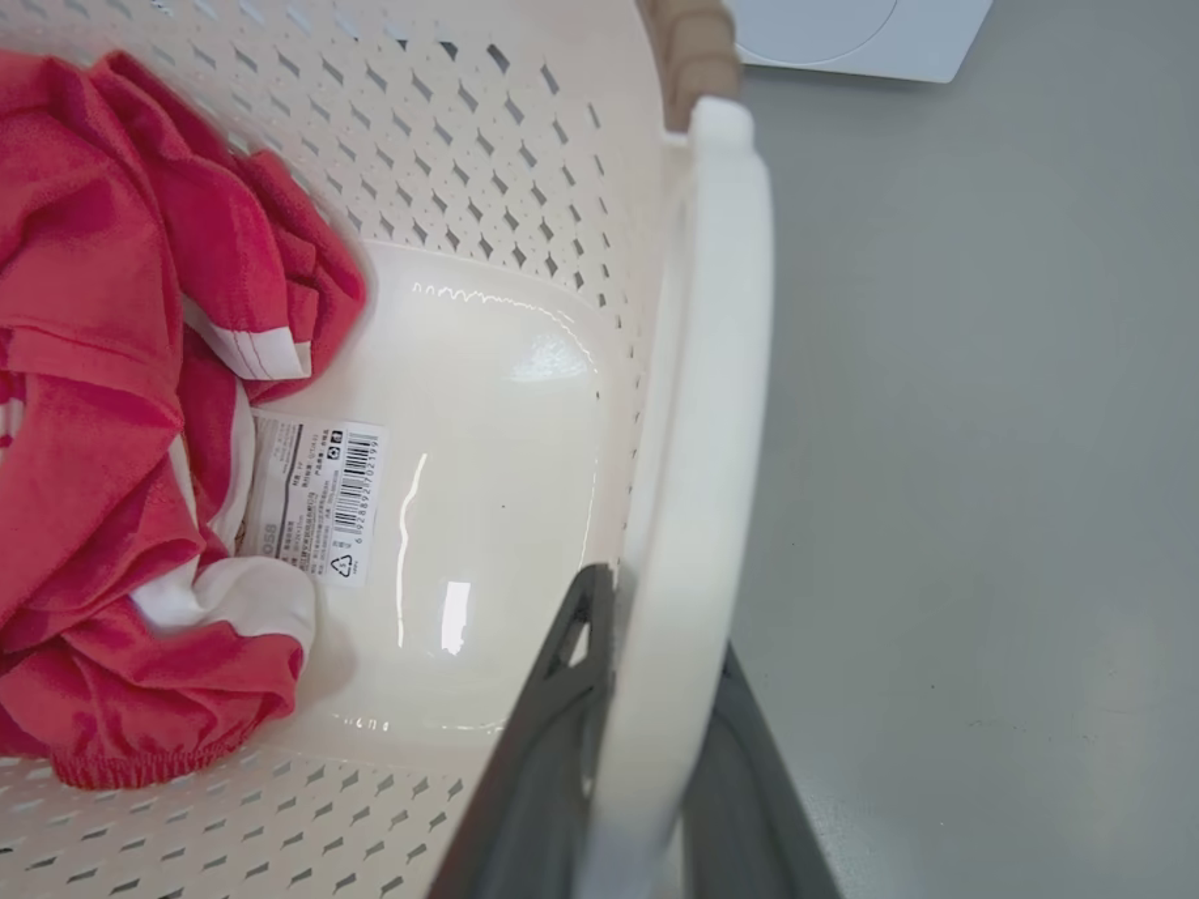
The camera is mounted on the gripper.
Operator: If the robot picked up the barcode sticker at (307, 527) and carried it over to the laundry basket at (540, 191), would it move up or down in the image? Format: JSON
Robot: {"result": "up"}
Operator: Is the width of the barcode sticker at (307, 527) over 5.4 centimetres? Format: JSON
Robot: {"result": false}
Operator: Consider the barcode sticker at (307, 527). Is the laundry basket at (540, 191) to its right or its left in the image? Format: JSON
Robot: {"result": "right"}
